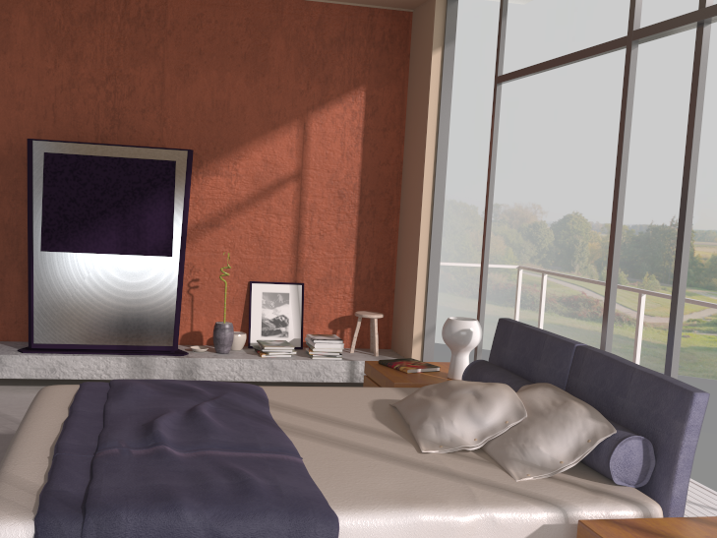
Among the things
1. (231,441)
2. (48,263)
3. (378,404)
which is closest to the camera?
(231,441)

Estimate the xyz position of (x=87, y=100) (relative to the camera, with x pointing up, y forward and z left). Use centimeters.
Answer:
(132, 679, 213)

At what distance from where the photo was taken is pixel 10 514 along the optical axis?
8.17 ft

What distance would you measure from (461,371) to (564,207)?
19.2m

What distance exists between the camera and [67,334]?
21.1ft

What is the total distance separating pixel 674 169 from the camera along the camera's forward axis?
2212cm

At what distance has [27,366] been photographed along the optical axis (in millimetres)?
6299

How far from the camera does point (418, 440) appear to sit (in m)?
3.49

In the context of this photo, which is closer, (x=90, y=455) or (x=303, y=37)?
(x=90, y=455)

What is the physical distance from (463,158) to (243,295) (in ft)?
58.8

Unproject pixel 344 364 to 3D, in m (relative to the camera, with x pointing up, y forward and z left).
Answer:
(-0.76, 6.90, 0.11)

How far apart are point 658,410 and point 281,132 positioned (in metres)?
4.64

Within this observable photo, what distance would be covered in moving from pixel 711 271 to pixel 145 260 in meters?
18.4

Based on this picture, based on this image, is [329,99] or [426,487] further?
[329,99]

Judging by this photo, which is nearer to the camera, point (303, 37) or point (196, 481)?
point (196, 481)

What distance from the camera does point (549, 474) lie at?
3157mm

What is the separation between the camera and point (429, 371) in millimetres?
5090

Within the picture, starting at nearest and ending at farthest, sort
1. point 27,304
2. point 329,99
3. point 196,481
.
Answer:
1. point 196,481
2. point 27,304
3. point 329,99

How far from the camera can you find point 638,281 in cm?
2258

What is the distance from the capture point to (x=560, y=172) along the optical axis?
23.3 metres

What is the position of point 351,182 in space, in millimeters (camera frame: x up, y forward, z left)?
(730, 7378, 60)

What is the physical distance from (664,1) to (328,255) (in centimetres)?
1787

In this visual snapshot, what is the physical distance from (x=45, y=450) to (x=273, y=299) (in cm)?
421
